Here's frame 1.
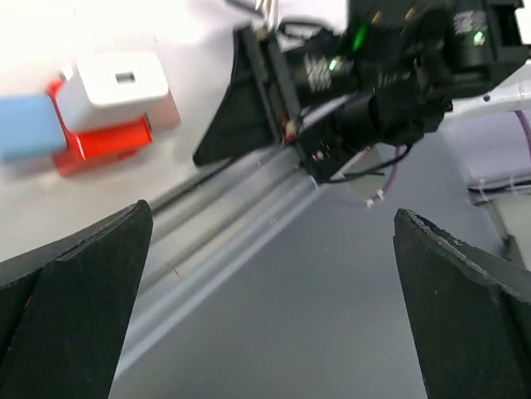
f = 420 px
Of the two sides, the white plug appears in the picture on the left.
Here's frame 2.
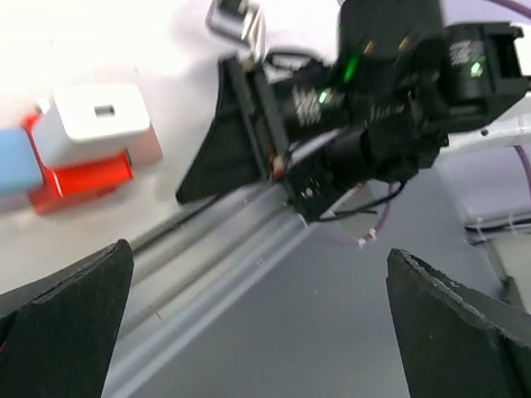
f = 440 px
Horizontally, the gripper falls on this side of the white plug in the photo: right
